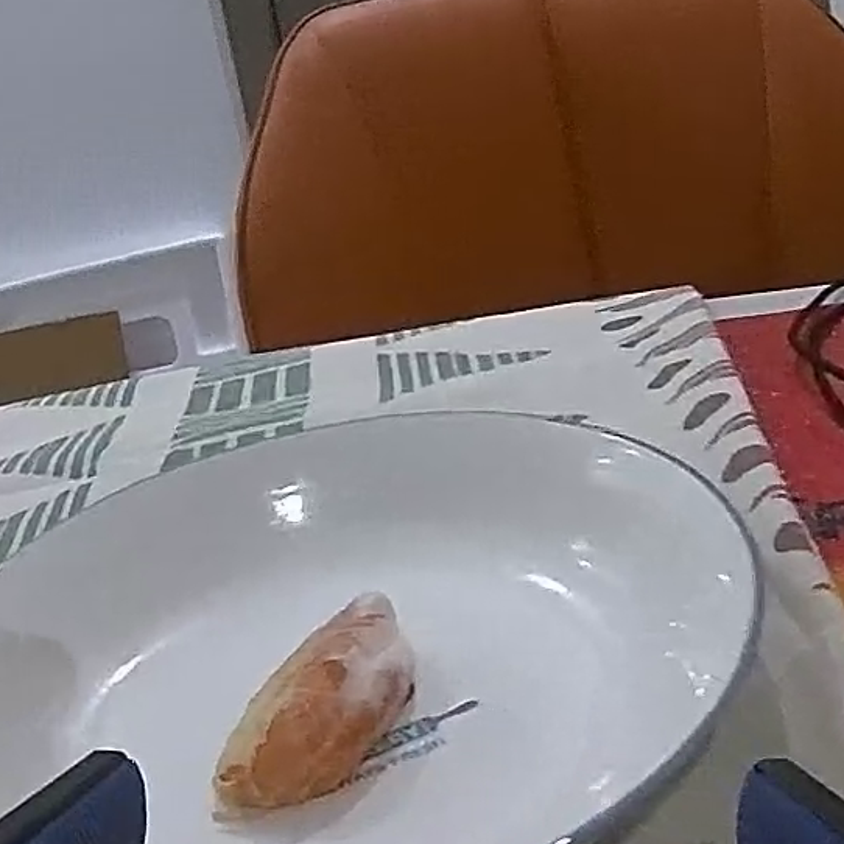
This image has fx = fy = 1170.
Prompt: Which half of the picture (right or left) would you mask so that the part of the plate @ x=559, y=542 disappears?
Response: Right.

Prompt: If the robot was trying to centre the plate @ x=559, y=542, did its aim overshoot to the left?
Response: Yes.

